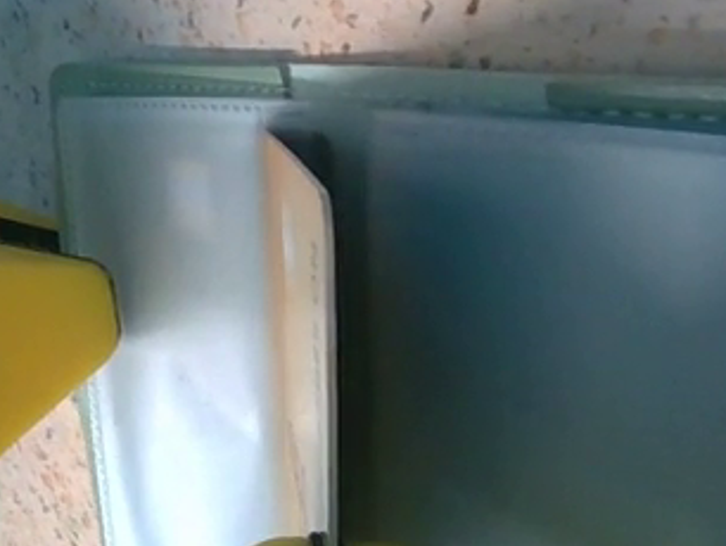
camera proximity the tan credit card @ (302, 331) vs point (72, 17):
the tan credit card @ (302, 331)
